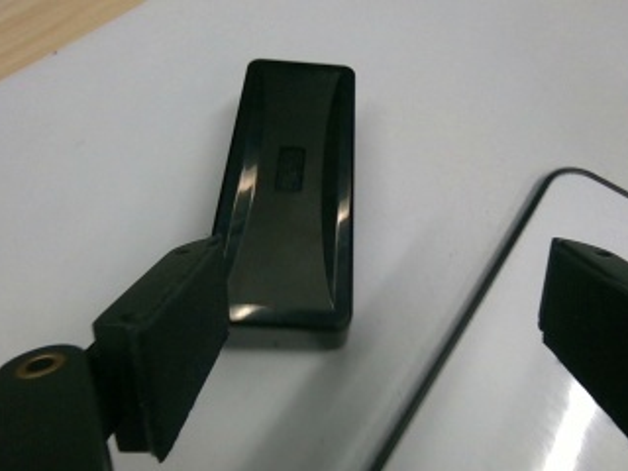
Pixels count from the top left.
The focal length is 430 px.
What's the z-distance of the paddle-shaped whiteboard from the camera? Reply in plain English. 19.5 cm, roughly.
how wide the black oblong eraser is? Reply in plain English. Something like 4.9 cm.
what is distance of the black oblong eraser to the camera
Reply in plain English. Close to 16.0 cm.
